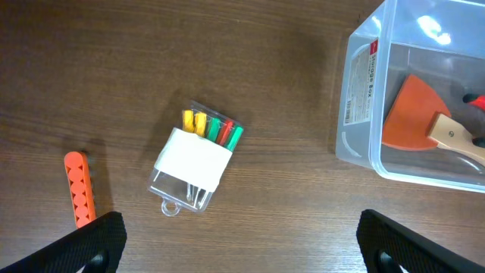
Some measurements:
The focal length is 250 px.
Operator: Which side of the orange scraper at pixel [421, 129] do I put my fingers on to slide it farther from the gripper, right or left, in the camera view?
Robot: Left
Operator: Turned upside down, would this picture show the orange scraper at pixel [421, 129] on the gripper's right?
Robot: No
